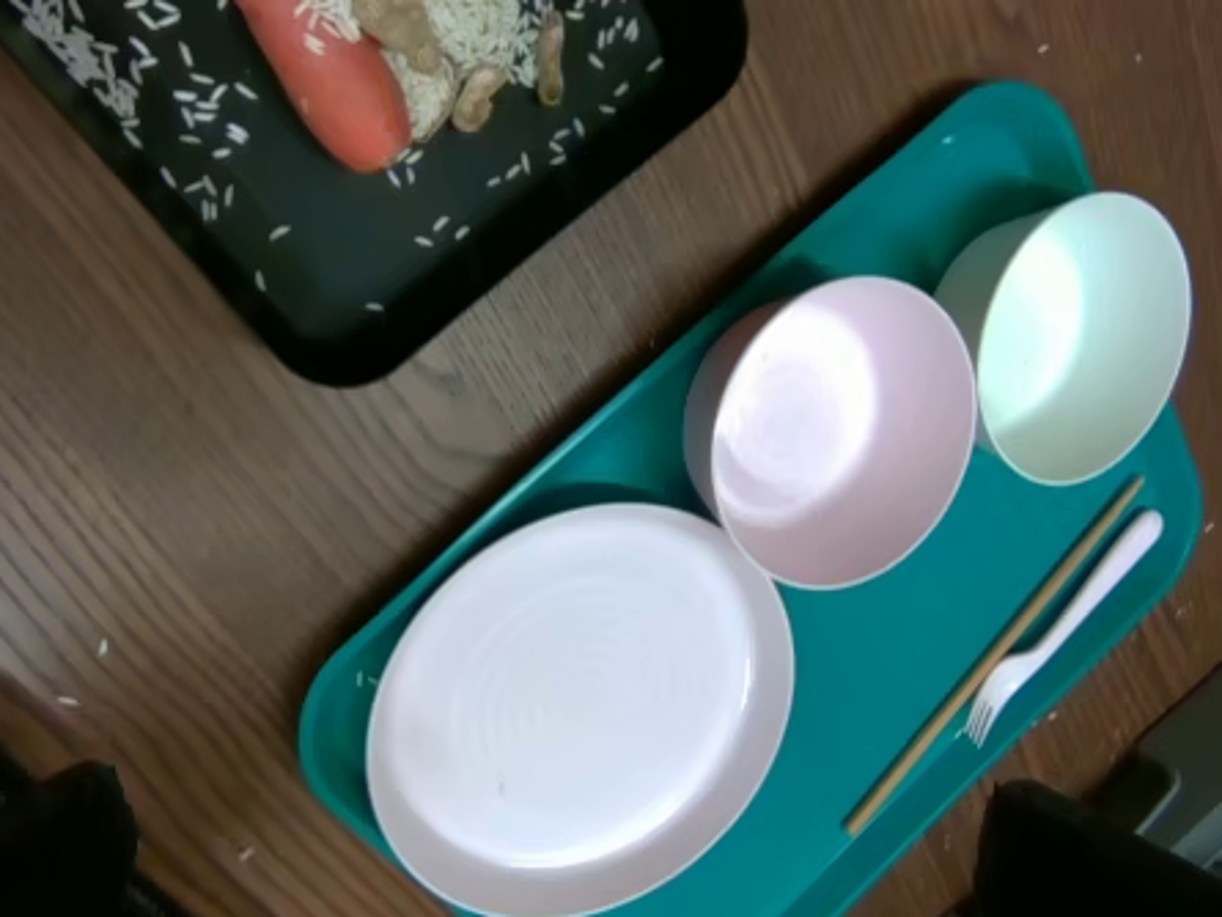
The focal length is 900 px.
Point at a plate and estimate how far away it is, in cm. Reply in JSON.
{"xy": [589, 674], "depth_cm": 37.7}
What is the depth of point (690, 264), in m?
0.348
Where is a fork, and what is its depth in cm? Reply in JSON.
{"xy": [1022, 663], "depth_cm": 46.7}
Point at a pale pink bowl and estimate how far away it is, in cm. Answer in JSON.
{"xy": [833, 393], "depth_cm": 36.9}
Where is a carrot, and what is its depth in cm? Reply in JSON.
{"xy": [339, 83], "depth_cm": 25.8}
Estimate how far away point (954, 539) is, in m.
0.435
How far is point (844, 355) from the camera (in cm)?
36.3
